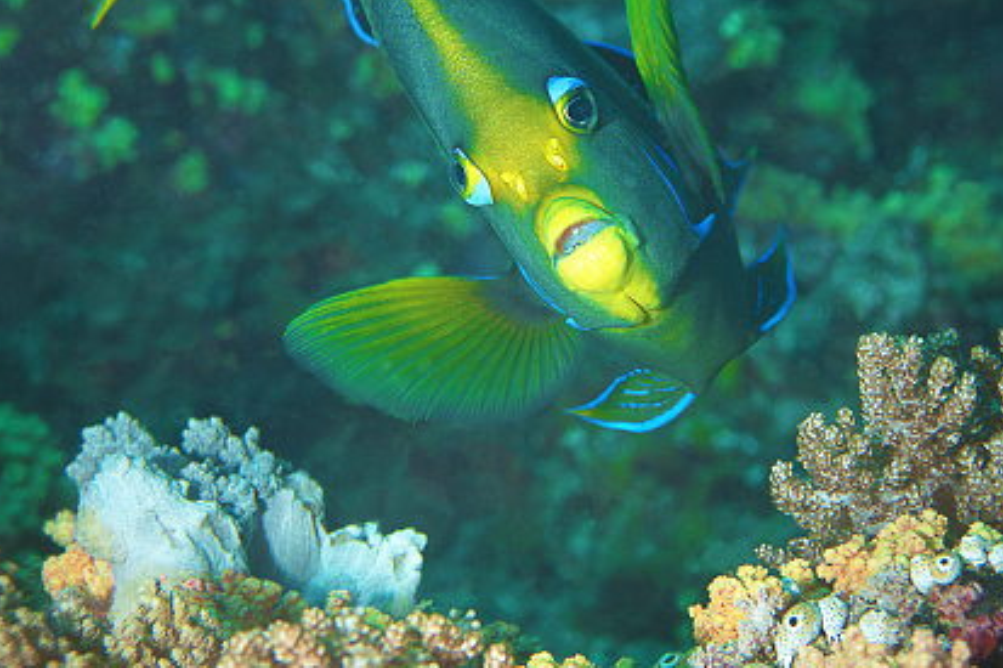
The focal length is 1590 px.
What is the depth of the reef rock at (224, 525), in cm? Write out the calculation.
Opposite edges: (74, 532), (426, 537)
Physical size ≈ 13.3 cm
Apparent size = √((426 − 74)² + (537 − 532)²) = 352 px
Depth = focal length × physical size ÷ apparent size = 1590 × 13.3 ÷ 352 = 60.1 cm
